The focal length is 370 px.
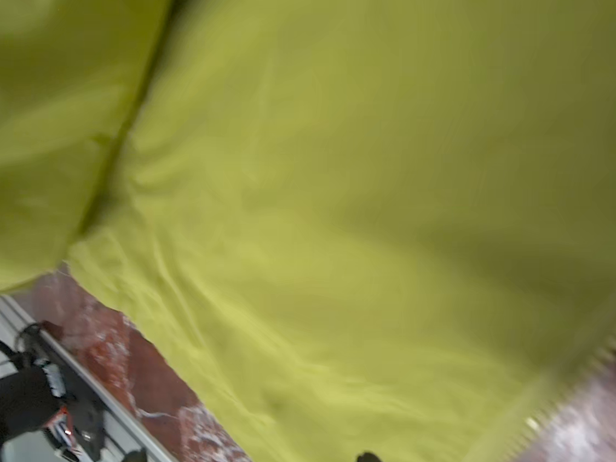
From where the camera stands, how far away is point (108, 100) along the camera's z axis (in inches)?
7.29

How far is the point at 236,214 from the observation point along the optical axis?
0.18 meters

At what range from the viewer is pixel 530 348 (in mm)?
130

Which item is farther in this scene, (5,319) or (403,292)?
(5,319)

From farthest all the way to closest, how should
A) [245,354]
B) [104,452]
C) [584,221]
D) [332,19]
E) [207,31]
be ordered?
[104,452] → [245,354] → [207,31] → [332,19] → [584,221]

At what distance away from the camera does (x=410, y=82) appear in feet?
0.45

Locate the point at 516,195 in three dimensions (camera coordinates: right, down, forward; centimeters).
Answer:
(6.2, -1.0, 12.6)

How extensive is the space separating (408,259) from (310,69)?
0.258 feet

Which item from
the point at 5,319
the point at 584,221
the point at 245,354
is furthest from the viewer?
the point at 5,319

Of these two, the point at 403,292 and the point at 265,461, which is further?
the point at 265,461

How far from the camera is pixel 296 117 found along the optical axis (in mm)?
158

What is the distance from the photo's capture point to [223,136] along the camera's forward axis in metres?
0.18

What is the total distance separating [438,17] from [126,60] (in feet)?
0.46

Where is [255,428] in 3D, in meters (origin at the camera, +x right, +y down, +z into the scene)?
(-0.031, 0.108, 0.206)

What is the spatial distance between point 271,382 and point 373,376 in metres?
0.06

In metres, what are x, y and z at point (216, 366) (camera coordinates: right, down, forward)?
(-0.056, 0.077, 0.212)

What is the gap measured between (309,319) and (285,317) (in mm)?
13

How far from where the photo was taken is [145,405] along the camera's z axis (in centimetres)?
28.3

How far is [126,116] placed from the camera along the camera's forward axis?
0.21m

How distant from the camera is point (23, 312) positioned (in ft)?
1.43

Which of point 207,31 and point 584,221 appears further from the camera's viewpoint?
point 207,31

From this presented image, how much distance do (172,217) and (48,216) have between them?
3.19 inches

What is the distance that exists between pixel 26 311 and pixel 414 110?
52.3 centimetres
